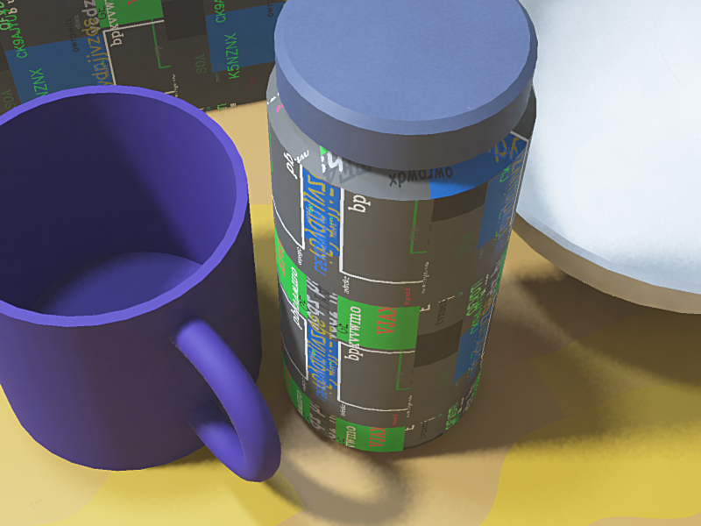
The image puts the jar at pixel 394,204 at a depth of 241 mm.
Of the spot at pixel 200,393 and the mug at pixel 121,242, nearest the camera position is the spot at pixel 200,393.
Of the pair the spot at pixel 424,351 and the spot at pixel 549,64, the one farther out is the spot at pixel 549,64.
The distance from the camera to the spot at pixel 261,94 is 426 mm.
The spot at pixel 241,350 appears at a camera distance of 327 mm.
